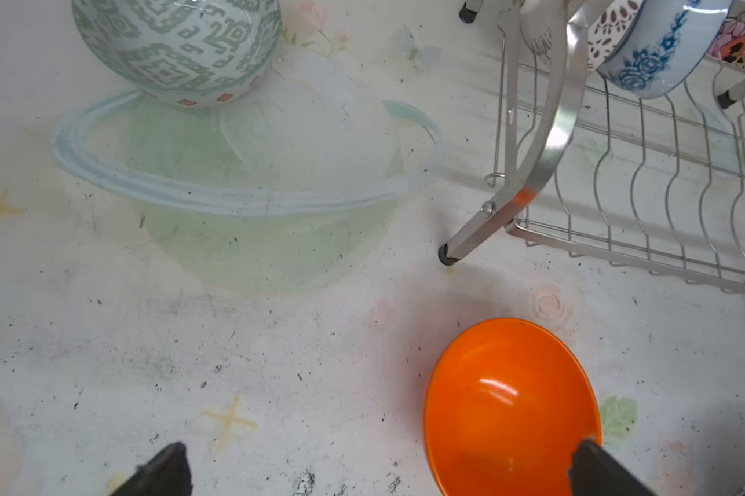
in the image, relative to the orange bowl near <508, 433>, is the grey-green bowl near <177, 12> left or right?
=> left
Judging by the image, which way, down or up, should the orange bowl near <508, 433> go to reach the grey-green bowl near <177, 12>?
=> up
